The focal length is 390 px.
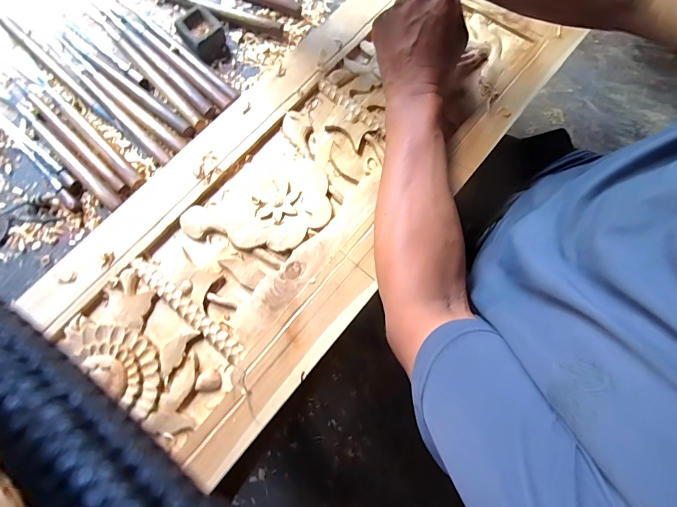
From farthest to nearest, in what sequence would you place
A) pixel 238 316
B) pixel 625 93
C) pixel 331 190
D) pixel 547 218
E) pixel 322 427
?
pixel 625 93 → pixel 322 427 → pixel 331 190 → pixel 238 316 → pixel 547 218

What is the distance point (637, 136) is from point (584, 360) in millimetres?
1204

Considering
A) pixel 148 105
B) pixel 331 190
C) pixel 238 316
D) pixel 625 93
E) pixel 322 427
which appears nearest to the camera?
pixel 238 316

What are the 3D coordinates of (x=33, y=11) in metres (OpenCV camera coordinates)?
(-0.393, -0.312, 0.497)

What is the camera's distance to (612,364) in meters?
0.185

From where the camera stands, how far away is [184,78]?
48.0 cm

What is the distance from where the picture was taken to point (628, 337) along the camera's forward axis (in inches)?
7.41

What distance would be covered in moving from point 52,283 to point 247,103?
0.879 feet

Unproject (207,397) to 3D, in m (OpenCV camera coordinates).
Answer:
(-0.123, 0.135, 0.362)

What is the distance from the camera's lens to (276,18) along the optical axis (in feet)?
1.731

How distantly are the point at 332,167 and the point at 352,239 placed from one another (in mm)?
87

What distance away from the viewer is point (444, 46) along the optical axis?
1.273 feet

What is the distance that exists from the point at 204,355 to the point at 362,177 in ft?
0.802

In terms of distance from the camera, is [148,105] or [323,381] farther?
[323,381]

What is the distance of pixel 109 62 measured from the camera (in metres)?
0.485

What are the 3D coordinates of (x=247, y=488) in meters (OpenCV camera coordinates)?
(-0.190, 0.491, 0.806)

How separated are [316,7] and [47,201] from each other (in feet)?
1.399

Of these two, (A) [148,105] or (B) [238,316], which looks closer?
(B) [238,316]

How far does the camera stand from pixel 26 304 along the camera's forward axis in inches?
14.18

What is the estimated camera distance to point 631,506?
0.154 metres

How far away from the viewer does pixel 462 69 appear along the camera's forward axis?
1.547 feet

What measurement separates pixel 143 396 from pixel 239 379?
0.287ft
